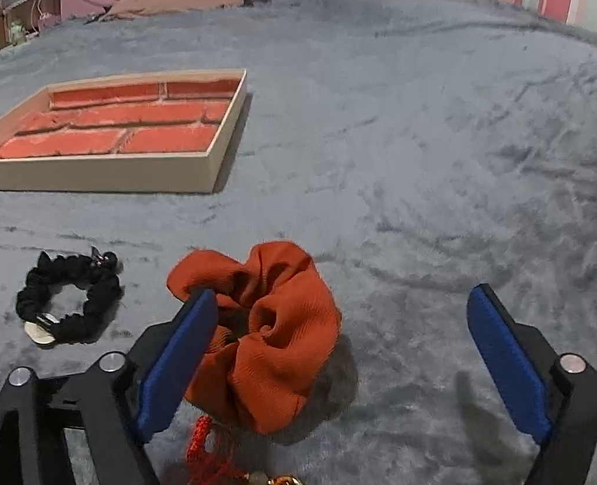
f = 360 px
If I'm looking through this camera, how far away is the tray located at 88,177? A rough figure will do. Approximately 11in
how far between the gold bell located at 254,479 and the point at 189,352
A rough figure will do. Approximately 3in
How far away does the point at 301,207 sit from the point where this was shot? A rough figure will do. Approximately 10in
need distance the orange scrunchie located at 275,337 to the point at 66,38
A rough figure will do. Approximately 54in
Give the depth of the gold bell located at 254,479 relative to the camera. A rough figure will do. Approximately 5in
